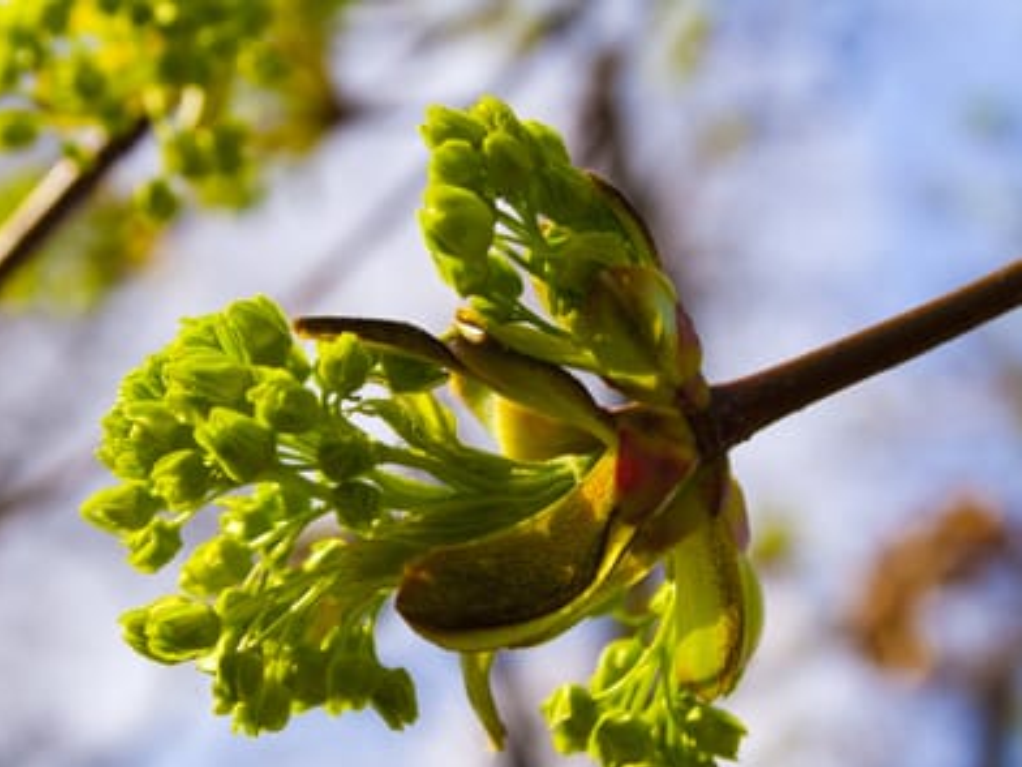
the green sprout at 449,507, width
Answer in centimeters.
4 cm

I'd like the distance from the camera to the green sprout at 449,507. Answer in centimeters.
14 cm

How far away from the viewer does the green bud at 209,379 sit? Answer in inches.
5 in

